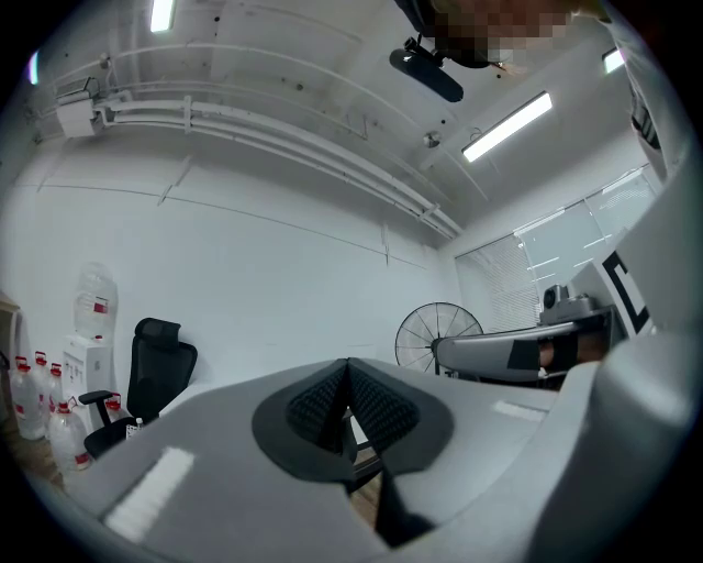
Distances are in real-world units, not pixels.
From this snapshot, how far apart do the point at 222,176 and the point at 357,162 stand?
4.731 feet

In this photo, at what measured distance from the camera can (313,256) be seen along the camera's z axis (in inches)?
63.50

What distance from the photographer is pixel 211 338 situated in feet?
3.156

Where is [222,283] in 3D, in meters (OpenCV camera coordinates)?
(-0.991, 0.040, 1.114)

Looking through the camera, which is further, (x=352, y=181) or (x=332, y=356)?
(x=352, y=181)

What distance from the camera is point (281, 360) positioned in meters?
1.181

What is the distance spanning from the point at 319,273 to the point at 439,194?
97.83 inches

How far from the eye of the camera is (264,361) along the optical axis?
1.110 m

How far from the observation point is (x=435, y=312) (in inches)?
57.20

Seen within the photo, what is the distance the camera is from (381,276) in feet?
6.638

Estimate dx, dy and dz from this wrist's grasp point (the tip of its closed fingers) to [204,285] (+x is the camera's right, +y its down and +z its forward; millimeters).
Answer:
(-1116, 3, 927)

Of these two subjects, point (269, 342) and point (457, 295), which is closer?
point (269, 342)

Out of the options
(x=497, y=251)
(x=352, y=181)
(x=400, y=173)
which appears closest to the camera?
(x=352, y=181)

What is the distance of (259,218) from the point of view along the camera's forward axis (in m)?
1.434

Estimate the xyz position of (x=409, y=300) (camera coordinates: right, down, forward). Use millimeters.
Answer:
(817, 307, 2152)

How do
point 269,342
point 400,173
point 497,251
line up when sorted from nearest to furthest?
point 269,342
point 497,251
point 400,173

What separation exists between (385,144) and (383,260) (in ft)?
6.257

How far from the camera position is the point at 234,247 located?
1.236 meters

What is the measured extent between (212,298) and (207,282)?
14.0cm

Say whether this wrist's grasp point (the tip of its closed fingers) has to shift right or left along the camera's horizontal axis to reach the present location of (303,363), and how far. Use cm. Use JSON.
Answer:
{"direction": "left", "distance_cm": 38.2}

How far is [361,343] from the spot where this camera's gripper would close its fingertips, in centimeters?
160.3

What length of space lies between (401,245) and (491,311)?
69.95 inches

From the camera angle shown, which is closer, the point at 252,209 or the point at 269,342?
the point at 269,342

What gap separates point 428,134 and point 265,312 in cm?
235.5

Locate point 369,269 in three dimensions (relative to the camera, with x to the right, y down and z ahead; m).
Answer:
(0.247, -0.097, 1.949)

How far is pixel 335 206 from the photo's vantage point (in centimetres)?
201.1

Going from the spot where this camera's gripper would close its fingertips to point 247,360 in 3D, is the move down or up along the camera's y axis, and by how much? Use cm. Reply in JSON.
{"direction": "down", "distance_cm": 56.2}
